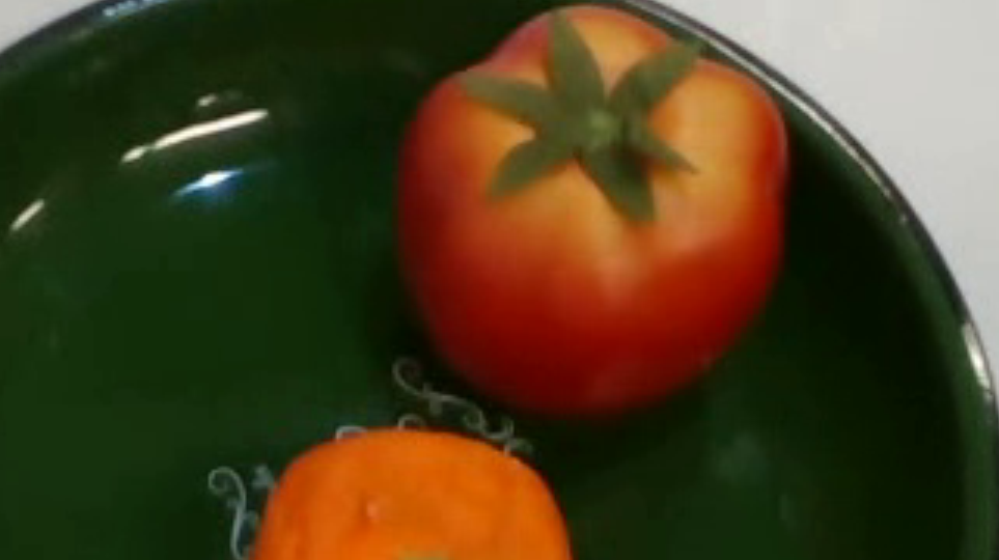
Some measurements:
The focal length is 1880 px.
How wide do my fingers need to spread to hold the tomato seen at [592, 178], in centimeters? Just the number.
6.9
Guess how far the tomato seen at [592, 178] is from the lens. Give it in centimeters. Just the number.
32.6
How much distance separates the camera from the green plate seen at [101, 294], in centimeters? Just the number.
38.4
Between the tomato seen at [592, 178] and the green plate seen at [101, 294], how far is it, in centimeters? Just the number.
11.1
